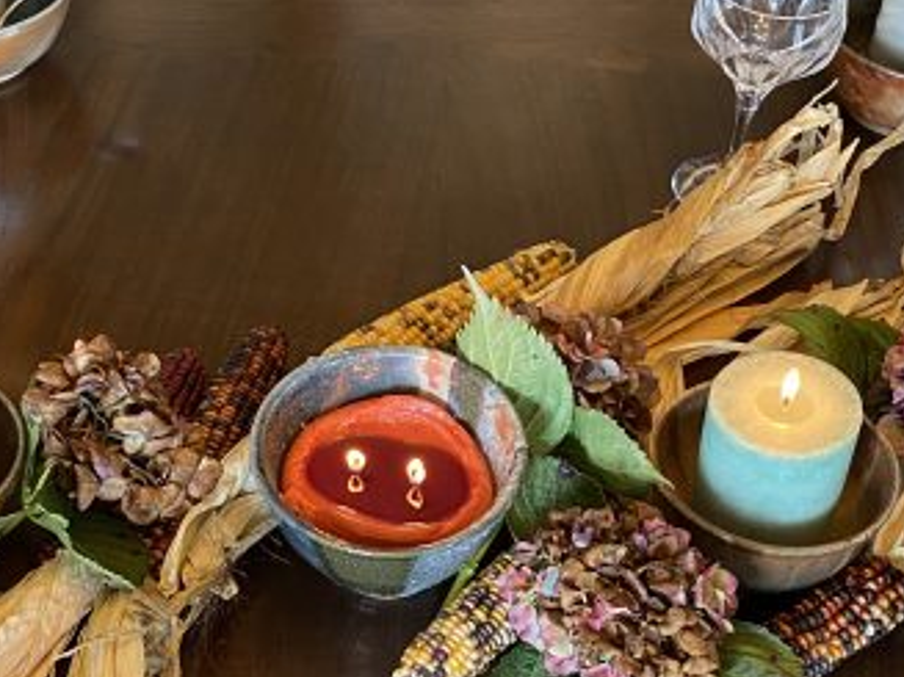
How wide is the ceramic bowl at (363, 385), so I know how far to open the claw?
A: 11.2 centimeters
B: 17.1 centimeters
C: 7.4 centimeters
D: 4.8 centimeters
A
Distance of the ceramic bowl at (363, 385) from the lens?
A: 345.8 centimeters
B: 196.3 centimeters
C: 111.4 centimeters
C
